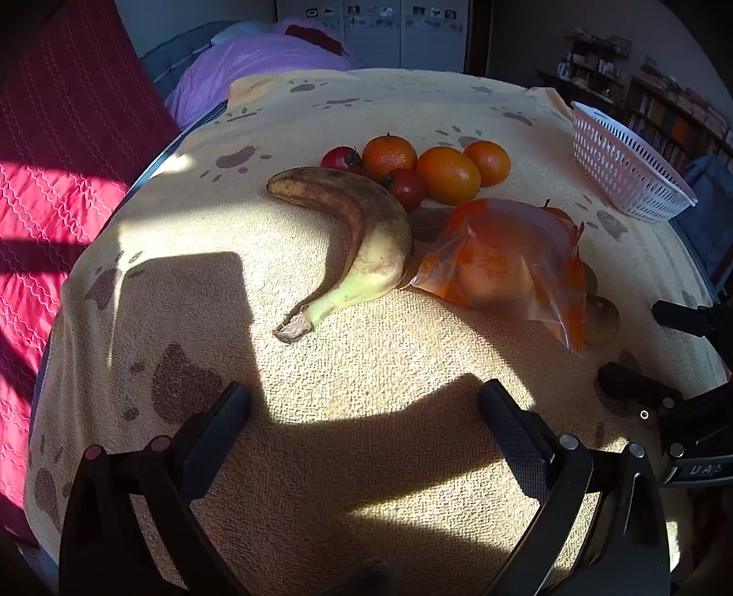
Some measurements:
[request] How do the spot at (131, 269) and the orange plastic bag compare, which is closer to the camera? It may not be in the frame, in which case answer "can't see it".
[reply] The orange plastic bag.
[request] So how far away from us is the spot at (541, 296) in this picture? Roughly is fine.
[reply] Approx. 0.09 m.
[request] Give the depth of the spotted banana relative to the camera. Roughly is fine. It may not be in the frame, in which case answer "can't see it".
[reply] Approx. 0.13 m.
